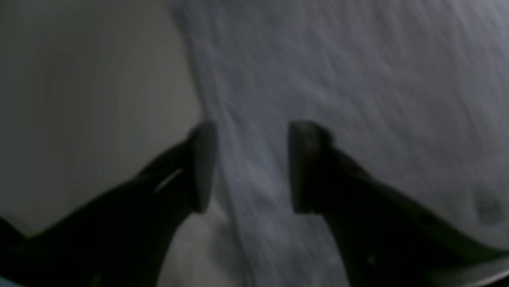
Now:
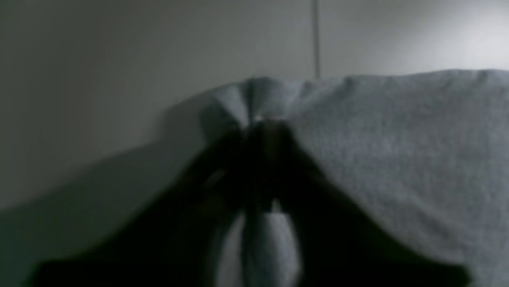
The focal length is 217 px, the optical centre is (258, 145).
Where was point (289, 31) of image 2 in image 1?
out of view
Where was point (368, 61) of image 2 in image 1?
out of view
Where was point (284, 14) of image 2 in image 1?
out of view
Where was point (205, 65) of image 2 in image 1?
out of view
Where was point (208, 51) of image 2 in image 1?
out of view
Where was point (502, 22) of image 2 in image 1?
out of view
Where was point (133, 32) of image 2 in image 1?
out of view
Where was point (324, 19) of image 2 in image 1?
out of view
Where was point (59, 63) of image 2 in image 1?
out of view
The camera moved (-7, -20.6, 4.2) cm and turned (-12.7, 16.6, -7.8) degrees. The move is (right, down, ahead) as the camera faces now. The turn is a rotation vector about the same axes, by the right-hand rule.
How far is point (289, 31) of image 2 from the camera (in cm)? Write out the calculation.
Match in image 1: out of view, so can't triangulate
Depth by eye ≈ 13.4 cm
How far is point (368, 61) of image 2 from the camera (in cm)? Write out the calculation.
Match in image 1: out of view, so can't triangulate
Depth by eye ≈ 14.2 cm
